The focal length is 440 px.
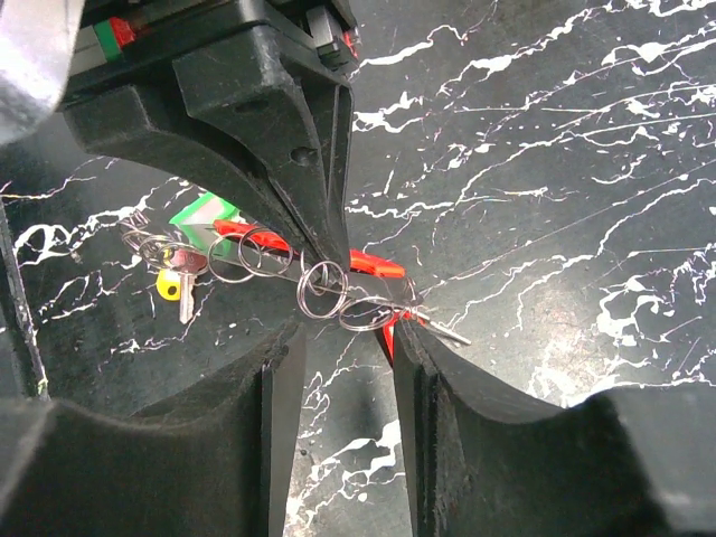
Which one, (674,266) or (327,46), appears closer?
(327,46)

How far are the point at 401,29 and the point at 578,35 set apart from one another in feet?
0.415

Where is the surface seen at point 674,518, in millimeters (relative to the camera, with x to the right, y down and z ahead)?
(23, 18, 32)

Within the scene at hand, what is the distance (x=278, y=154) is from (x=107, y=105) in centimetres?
4.4

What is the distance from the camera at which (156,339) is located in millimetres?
260

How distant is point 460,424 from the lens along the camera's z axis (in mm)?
78

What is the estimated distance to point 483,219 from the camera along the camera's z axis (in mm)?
274

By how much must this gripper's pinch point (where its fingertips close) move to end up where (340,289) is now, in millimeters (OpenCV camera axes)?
(0, -9, 49)

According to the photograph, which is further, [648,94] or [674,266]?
[648,94]

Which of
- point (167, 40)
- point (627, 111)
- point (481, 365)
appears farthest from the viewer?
point (627, 111)

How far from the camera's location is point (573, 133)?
0.946 ft

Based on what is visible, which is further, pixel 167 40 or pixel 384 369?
pixel 384 369

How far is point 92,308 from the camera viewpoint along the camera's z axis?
0.267m

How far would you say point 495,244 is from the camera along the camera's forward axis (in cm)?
26.9

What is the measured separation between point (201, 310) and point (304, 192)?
0.149 meters

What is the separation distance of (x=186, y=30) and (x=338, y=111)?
0.296 feet

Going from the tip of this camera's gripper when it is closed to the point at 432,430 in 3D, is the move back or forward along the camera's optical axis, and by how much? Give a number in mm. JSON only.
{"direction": "back", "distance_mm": 45}

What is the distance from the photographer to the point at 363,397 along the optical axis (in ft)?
0.810

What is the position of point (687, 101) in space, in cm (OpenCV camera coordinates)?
(22.1, -11.5, 29.2)

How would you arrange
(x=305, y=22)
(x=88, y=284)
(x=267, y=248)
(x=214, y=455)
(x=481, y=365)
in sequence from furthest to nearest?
(x=88, y=284), (x=481, y=365), (x=267, y=248), (x=305, y=22), (x=214, y=455)

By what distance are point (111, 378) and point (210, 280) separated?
8.0 centimetres

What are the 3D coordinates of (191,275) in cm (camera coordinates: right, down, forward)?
(-10.1, 0.2, 26.5)

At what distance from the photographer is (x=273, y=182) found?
141 mm

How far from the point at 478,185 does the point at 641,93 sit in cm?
13.4

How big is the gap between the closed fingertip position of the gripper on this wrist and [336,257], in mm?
41

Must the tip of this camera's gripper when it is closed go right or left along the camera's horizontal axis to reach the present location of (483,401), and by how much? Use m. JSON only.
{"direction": "right", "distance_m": 0.030}

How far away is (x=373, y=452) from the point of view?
0.239 m
